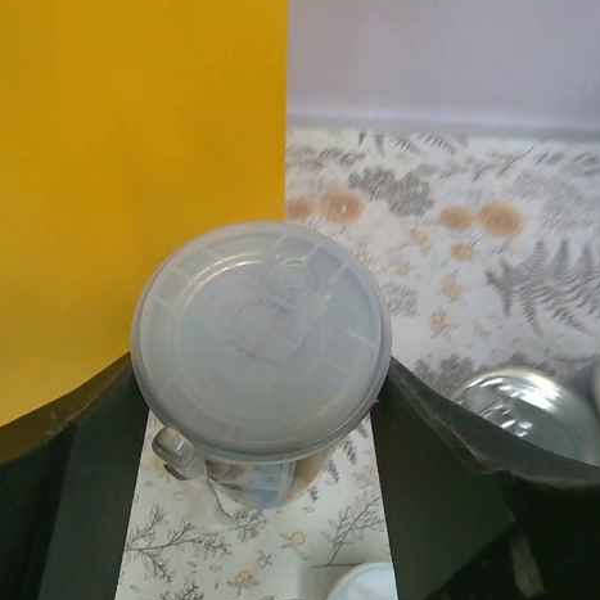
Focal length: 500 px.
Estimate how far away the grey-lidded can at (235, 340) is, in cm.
12.7
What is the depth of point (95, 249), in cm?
24.1
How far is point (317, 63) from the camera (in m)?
0.51
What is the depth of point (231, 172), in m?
0.26
